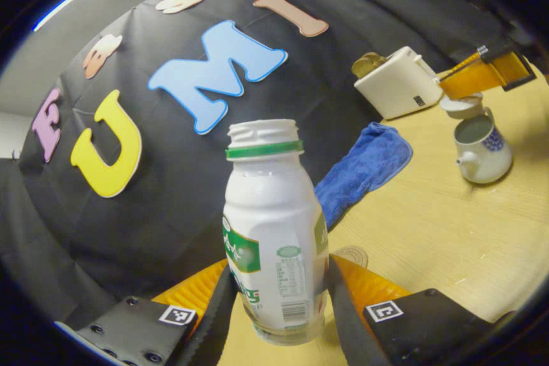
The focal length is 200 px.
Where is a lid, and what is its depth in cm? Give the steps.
Location: (262, 137)
Endpoints: (231, 141), (297, 134)
Apparent size = √((297 − 231)² + (141 − 134)²) = 66 px
True size ≈ 3.1 cm
Depth = focal length × true size / apparent size = 200 × 3.1 / 66 = 9.4 cm
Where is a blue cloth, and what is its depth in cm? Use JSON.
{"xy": [380, 155], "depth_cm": 41.2}
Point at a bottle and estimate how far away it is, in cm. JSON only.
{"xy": [273, 221], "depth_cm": 8.3}
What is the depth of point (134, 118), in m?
0.530
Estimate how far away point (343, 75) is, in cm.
58.0
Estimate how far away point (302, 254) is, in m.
0.085
